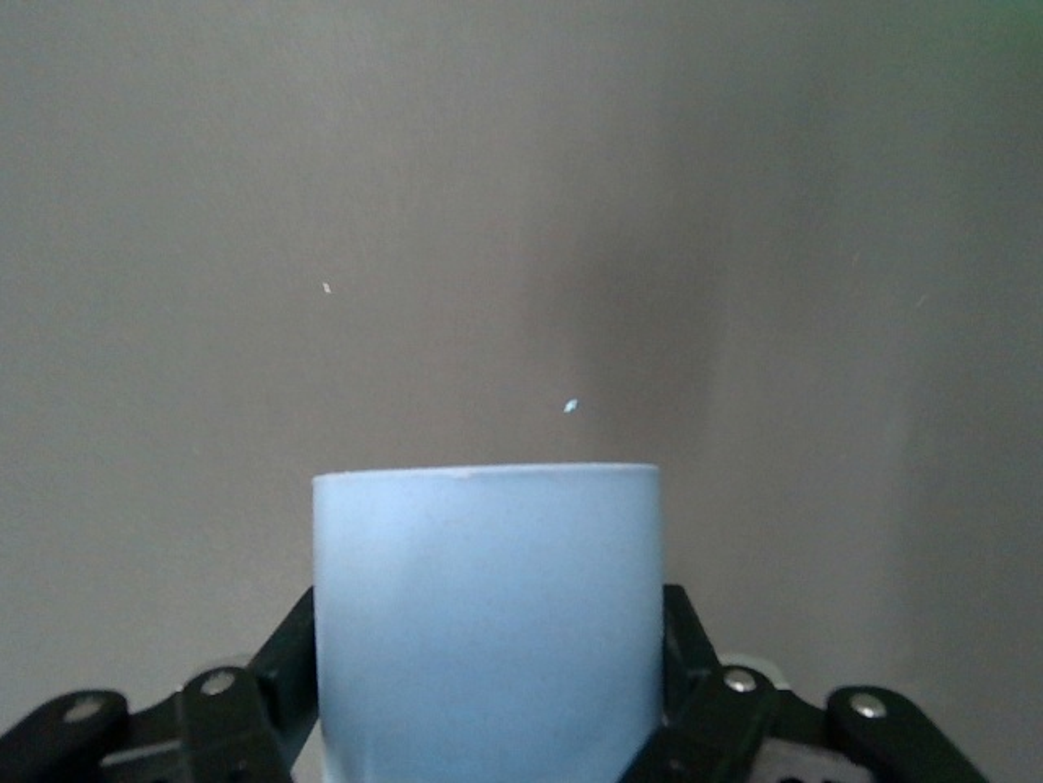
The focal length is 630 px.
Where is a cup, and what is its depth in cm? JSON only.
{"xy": [491, 594], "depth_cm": 10.5}
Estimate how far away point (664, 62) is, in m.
0.36
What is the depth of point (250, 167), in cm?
34.0
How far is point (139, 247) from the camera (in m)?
0.34
